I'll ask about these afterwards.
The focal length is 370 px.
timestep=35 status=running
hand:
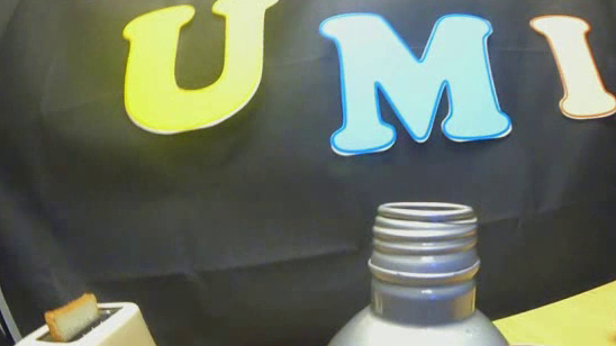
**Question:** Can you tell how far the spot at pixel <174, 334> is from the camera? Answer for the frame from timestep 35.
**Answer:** Around 23.1 inches.

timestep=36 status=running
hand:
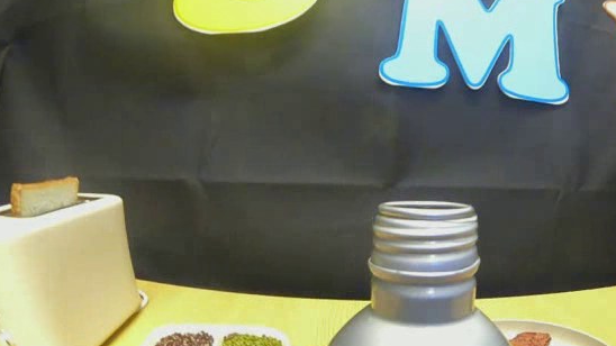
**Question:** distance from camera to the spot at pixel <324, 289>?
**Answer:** Around 21.2 inches.

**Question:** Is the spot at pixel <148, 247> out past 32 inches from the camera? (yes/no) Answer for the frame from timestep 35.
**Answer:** No.

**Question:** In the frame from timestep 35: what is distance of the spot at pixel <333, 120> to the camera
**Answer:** Around 23.9 inches.

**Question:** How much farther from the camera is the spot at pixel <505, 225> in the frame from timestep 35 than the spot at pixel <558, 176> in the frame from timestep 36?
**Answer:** 3.3 inches.

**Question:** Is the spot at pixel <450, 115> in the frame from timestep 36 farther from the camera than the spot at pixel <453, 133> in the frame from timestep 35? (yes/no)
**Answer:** No.

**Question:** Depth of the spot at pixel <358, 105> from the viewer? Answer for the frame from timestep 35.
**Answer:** Around 23.9 inches.

